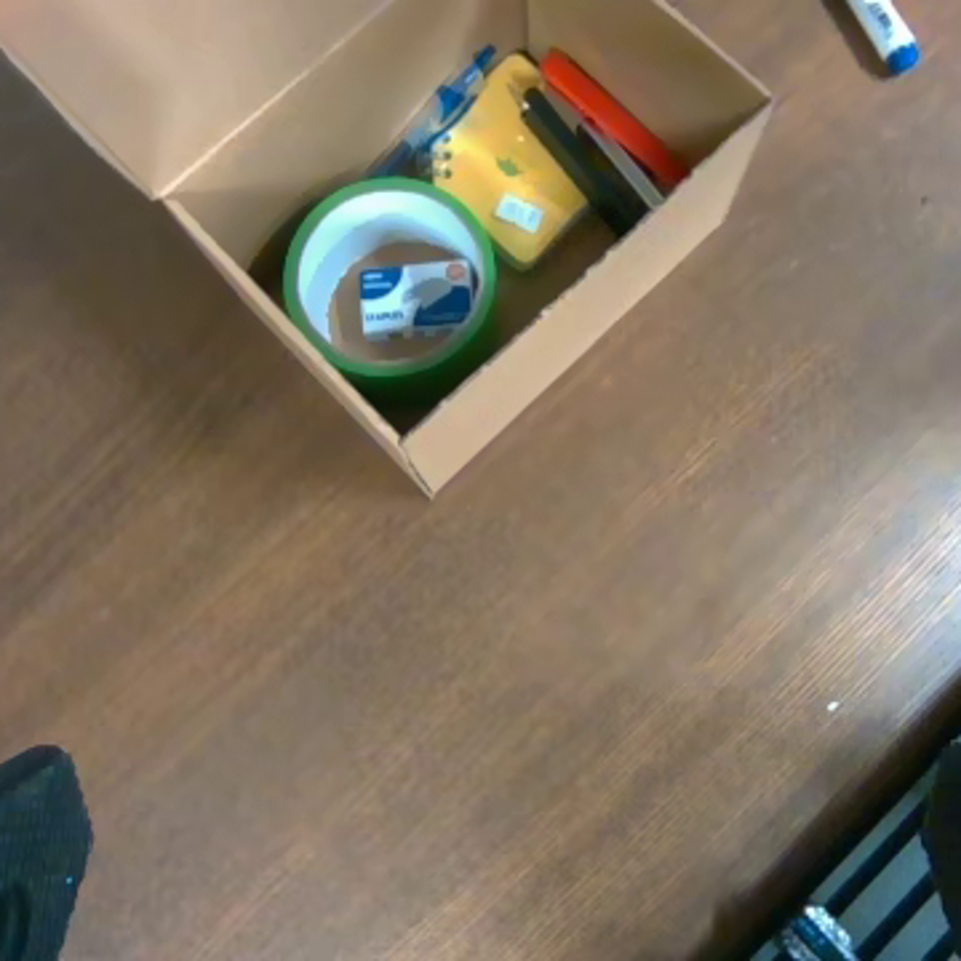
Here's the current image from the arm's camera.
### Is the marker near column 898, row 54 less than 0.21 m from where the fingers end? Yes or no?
no

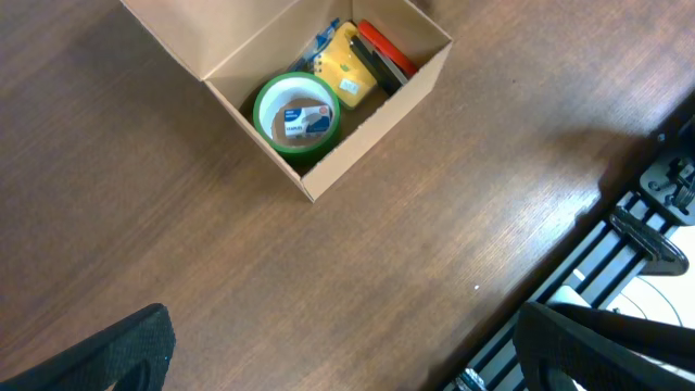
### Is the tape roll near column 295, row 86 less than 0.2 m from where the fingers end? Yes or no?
no

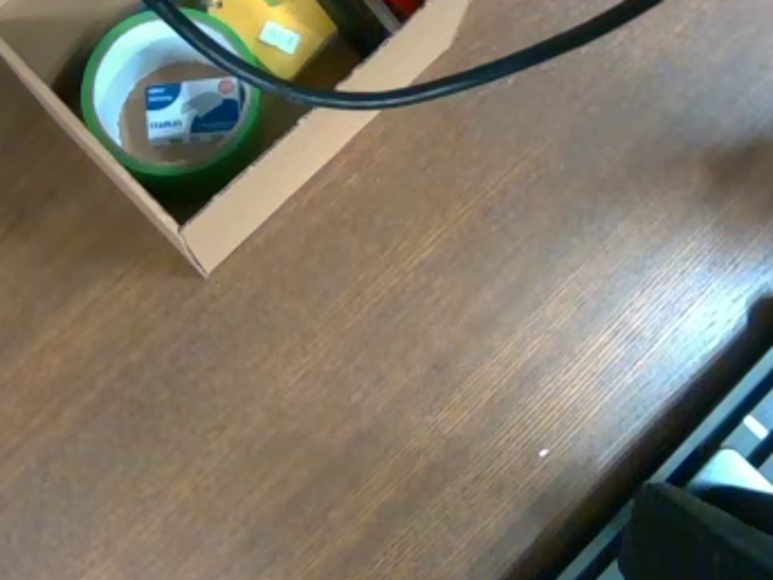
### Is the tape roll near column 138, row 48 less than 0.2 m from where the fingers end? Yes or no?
no

